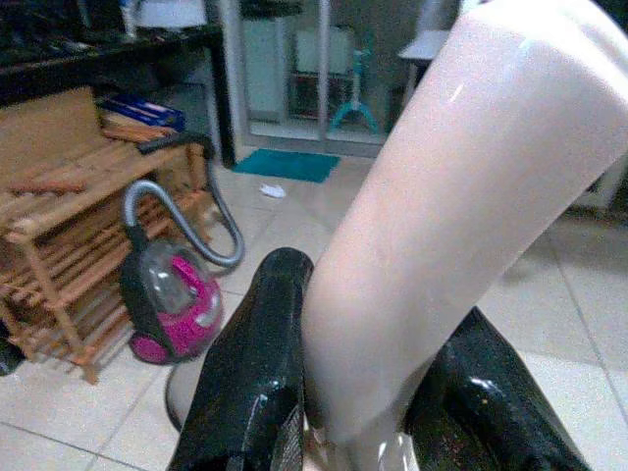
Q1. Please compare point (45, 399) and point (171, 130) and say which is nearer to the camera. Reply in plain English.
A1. It looks like point (45, 399) is nearer.

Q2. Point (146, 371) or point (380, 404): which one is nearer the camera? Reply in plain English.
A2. The closer one is point (380, 404).

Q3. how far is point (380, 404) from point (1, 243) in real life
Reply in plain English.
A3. The distance is about 109.8 centimeters.

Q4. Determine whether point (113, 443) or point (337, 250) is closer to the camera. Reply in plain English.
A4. Point (337, 250), it seems.

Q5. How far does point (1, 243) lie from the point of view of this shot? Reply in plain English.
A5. Roughly 89.7 centimeters from the viewpoint.

